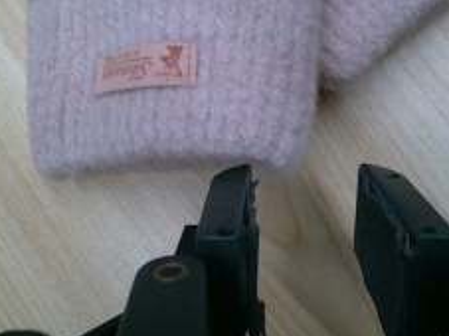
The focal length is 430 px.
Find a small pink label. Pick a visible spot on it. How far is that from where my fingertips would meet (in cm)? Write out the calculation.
Where the fingertips would meet: at (302, 202), depth ≈ 11.2 cm
Small pink label: at (145, 68), depth ≈ 10.0 cm
Forward = object depth - fingertip depth = 10.0 - 11.2 = -1.2 cm
Right of the fingertips ≈ -3.8 cm
Down from the fingertips ≈ -3.2 cm
Distance = sqrt(forward^2 + right^2 + down^2) = sqrt((-1.2)^2 + (-3.8)^2 + (-3.2)^2) = 5.1 cm
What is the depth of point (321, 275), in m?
0.12
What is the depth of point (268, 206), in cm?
12.3
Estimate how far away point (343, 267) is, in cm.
12.0
